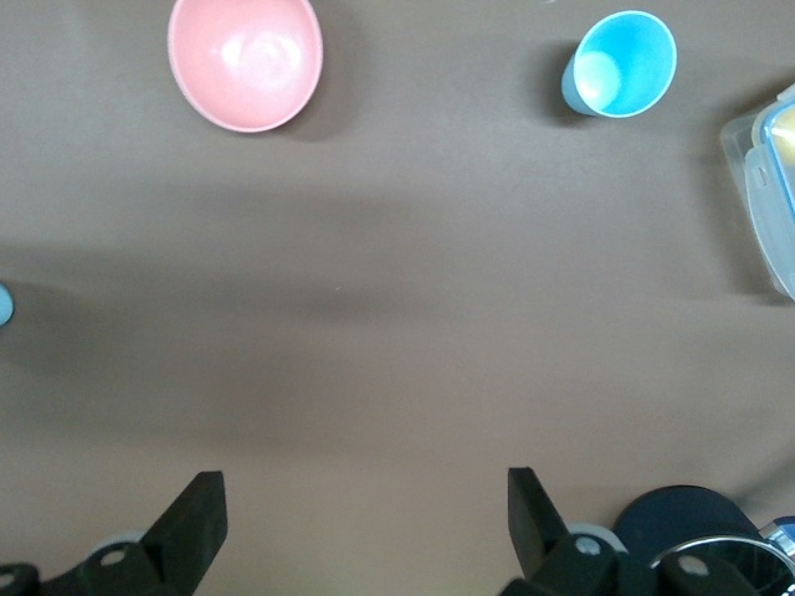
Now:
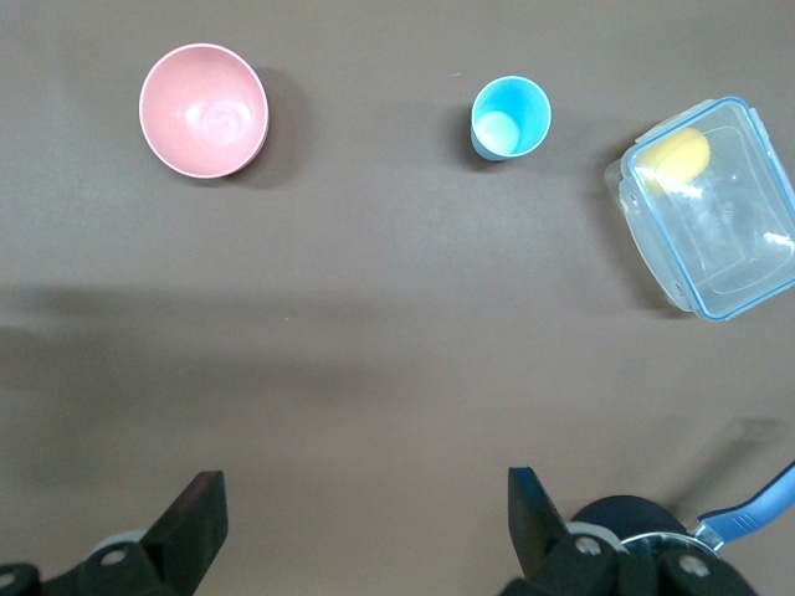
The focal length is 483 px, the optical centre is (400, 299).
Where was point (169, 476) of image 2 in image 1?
[216, 440]
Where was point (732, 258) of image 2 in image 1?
out of view
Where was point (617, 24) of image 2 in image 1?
out of view
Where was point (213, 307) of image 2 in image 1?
[257, 273]
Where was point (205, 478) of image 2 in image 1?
on the gripper
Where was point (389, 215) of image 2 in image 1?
[457, 176]
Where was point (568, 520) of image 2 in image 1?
[625, 505]
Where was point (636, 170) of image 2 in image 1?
[773, 137]
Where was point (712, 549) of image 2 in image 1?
[785, 554]
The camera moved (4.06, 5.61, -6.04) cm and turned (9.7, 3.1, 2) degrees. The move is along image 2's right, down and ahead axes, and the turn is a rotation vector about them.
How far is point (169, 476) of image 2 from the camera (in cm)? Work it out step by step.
Match in image 1: (216, 440)
Lens distortion: small
Corrected for the turn = (216, 440) rotated by (-9.7, -3.1, -2) degrees = (178, 547)
Parallax in y = 547 - 476 = 71 px
Pixels from centre = 547 - 299 = 248 px
Depth = (focal length × move down - pixels from centre × move ahead) / parallax = (483 × 5.61 - 248 × (-6.04)) / 71 = (2709.63 - (-1497.92)) / 71 = 4207.55 / 71 = 59.3 cm
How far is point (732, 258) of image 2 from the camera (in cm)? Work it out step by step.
Match in image 1: out of view, so can't triangulate
Depth ≈ 49.6 cm
